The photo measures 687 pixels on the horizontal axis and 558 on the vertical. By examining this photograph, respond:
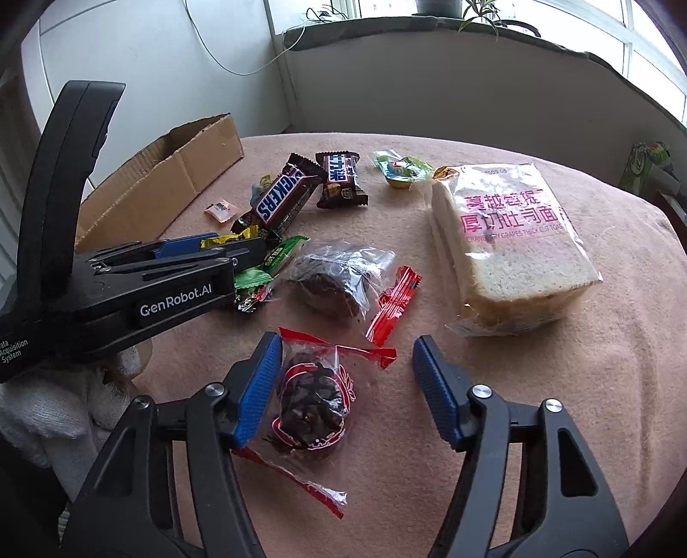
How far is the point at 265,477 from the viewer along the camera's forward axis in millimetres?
89

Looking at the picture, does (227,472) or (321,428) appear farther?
(321,428)

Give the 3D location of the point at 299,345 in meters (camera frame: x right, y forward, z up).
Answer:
(-0.021, 0.116, -0.034)

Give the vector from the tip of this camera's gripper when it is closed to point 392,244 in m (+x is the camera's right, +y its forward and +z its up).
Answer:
(0.030, 0.045, 0.054)

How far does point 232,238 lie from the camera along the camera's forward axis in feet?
0.569

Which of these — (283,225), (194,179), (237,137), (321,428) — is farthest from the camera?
(237,137)

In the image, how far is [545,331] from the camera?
0.116m

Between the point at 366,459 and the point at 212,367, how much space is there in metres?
0.094

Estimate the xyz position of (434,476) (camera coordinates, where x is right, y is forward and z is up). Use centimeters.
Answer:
(3.8, 8.3, -8.7)

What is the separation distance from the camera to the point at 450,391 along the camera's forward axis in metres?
0.074

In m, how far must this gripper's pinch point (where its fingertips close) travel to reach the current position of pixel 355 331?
0.009

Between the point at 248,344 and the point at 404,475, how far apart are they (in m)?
0.104

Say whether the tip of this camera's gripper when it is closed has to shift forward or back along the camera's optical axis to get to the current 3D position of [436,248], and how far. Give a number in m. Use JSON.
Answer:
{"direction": "forward", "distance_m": 0.038}

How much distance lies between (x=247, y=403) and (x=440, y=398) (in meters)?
0.064

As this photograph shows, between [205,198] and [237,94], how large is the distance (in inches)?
17.74

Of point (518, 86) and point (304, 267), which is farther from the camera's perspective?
point (518, 86)

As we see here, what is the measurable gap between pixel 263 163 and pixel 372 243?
0.190 meters

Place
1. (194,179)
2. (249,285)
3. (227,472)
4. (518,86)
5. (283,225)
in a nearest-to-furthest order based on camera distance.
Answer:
(227,472) → (249,285) → (283,225) → (194,179) → (518,86)

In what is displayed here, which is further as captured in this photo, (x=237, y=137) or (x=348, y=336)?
(x=237, y=137)

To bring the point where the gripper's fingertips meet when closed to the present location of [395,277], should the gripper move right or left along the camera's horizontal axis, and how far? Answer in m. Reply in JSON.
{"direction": "right", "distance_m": 0.026}

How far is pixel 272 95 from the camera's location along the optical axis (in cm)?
62.7

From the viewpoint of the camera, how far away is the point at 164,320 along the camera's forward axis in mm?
79

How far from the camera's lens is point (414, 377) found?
0.378 ft

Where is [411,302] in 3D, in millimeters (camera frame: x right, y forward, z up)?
(36, 143, -17)

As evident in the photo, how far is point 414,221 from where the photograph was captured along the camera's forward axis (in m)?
0.186

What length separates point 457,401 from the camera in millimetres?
69

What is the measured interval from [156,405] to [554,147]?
88.2 centimetres
